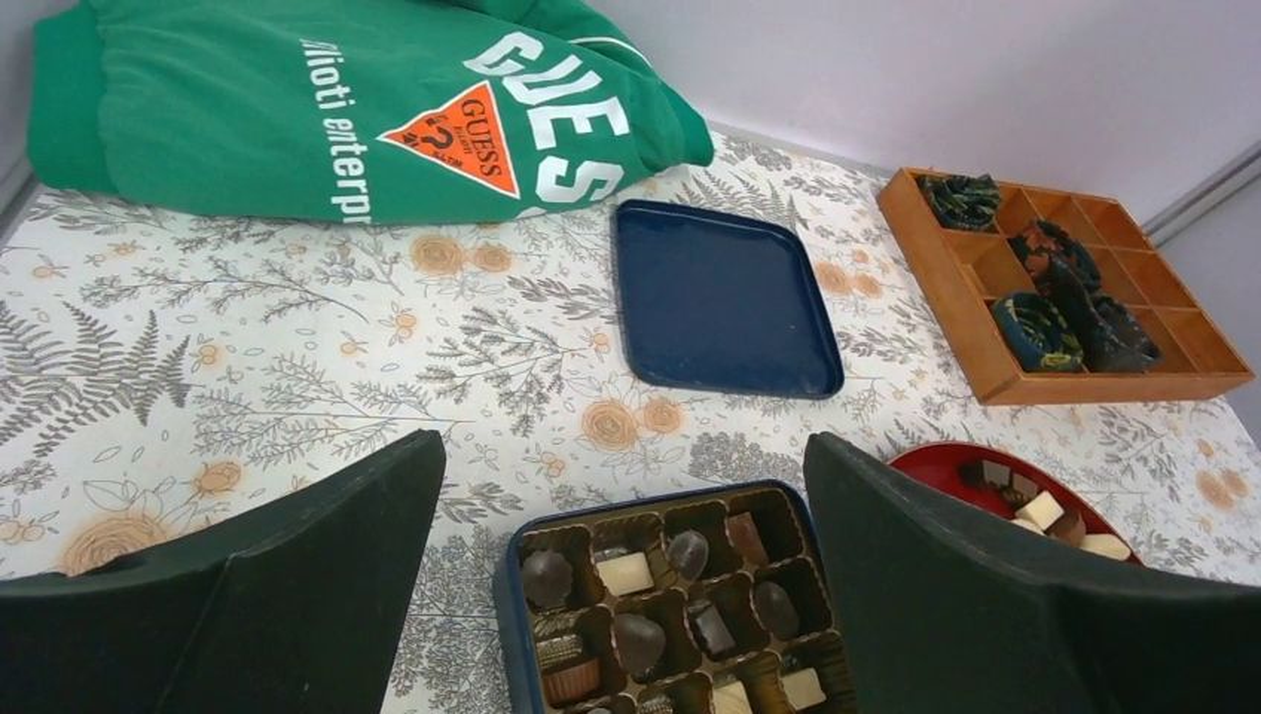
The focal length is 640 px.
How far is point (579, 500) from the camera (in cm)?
40.7
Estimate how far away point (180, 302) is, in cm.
39.3
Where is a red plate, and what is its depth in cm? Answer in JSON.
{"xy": [930, 461], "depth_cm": 50.5}
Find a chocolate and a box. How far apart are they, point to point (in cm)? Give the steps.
Chocolate: at (544, 568), depth ~ 35.3 cm
Box: at (1157, 296), depth ~ 73.4 cm
Offset across the image ~ 68.5 cm
Depth offset = 73.4 - 35.3 = 38.1 cm
Straight-line distance = sqrt(offset across the image**2 + depth offset**2) = sqrt(68.5**2 + 38.1**2) = 78.4 cm
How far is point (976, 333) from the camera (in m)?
0.582
